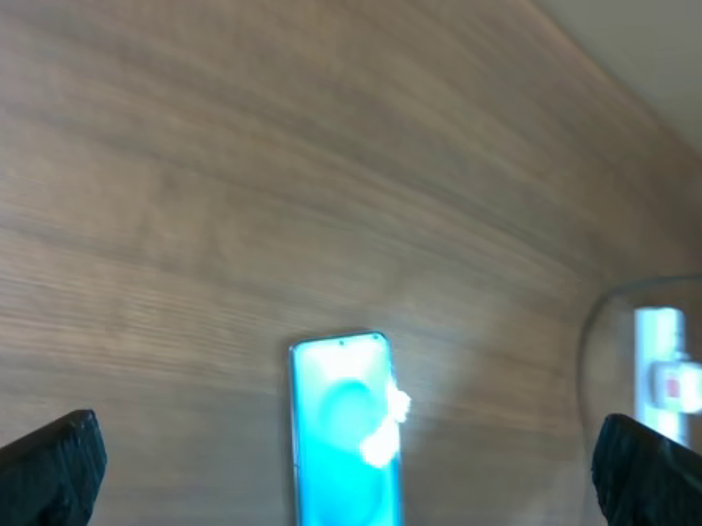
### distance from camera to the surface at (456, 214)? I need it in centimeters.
38.8

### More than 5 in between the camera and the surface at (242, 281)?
Yes

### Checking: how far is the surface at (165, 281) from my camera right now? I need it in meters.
0.259

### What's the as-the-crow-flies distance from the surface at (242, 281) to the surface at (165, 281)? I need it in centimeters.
4.1

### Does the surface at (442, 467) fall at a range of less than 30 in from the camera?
Yes

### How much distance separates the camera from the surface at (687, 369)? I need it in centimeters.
49.7

